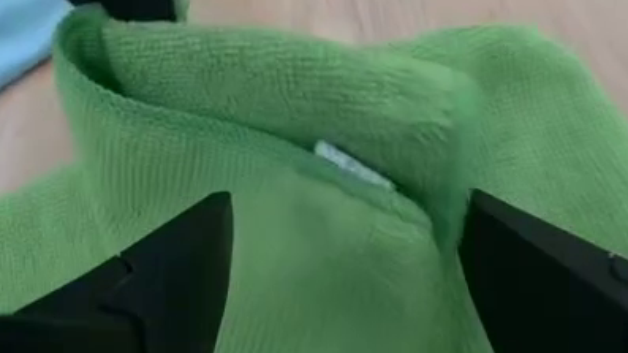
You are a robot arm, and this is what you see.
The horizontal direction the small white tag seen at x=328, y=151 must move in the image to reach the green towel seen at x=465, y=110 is right.
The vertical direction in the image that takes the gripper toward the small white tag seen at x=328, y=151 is up.
